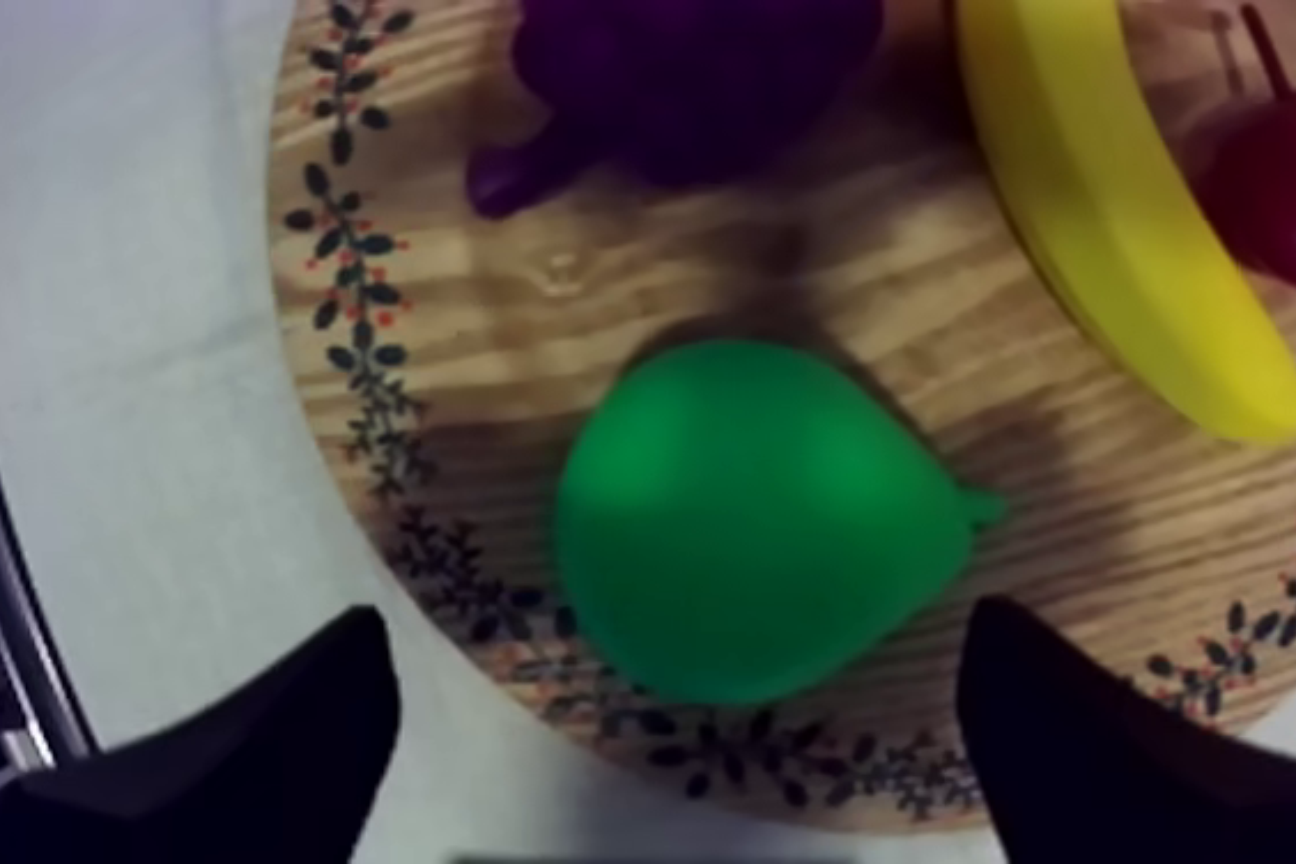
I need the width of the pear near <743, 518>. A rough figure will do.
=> ~6 cm
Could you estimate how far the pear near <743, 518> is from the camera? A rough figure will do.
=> ~14 cm
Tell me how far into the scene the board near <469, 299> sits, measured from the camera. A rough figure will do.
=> ~18 cm
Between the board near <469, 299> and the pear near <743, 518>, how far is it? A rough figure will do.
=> ~8 cm
